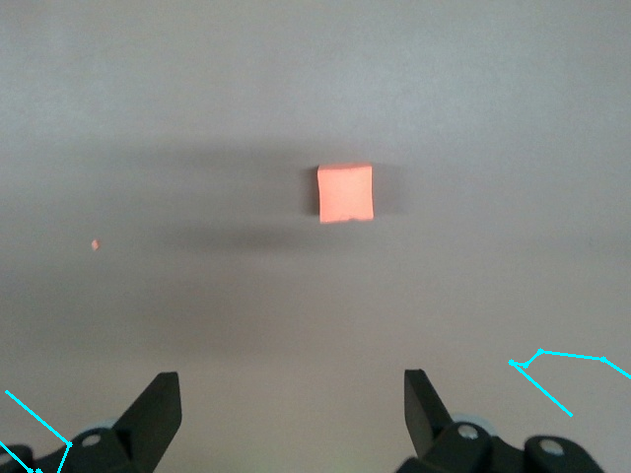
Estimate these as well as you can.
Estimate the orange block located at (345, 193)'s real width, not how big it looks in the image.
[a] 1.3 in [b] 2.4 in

[b] 2.4 in

